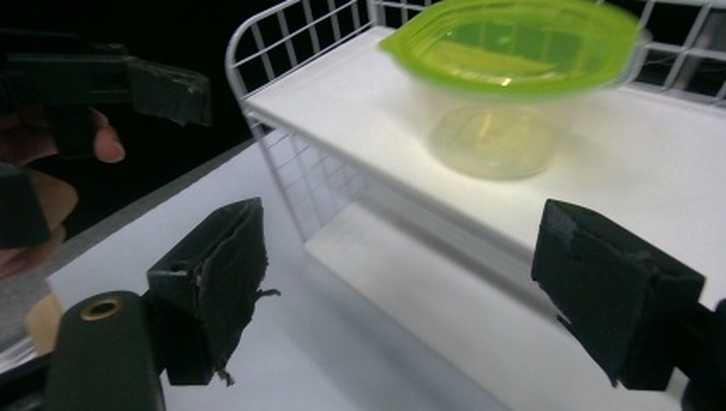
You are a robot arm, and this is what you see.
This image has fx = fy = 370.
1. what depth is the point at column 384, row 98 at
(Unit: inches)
It's roughly 10.3in from the lens.
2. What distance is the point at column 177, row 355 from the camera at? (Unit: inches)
I'd say 2.7in.
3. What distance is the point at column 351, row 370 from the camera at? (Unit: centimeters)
Its depth is about 33.3cm.
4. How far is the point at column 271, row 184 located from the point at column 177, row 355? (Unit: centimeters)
Looks like 46.4cm.
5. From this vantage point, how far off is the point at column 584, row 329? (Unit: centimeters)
The camera is 7.9cm from the point at column 584, row 329.
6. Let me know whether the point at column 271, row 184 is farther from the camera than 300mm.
Yes
